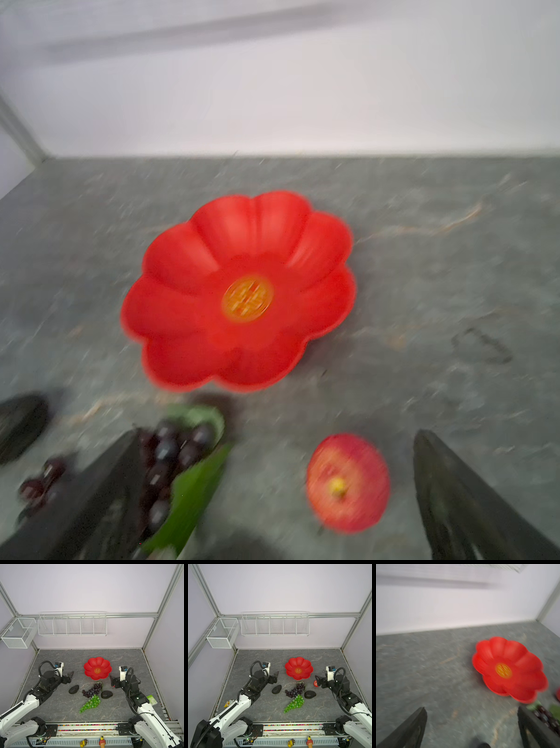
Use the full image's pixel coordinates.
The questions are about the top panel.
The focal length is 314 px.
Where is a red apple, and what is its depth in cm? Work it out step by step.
Pixel: (348, 482)
Opposite edges: (306, 483), (389, 483)
Span in pixels = 389 − 306 = 83 px
Physical span ≈ 5.6 cm
Depth = focal length × physical span ÷ span in pixels = 314 × 5.6 ÷ 83 = 21.2 cm
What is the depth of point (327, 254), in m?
0.359
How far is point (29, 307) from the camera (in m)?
0.443
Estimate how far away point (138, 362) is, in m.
0.352
